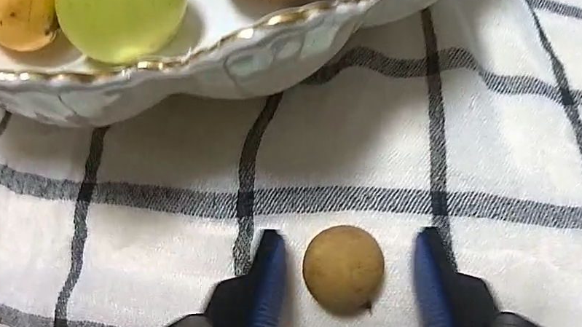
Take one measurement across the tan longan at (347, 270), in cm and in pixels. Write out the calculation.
Real span ~ 2.3 cm
Edges: (301, 270), (385, 270)
Apparent span = 385 - 301 = 84 px
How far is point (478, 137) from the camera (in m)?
0.15
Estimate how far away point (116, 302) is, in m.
0.12
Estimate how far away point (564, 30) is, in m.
0.18
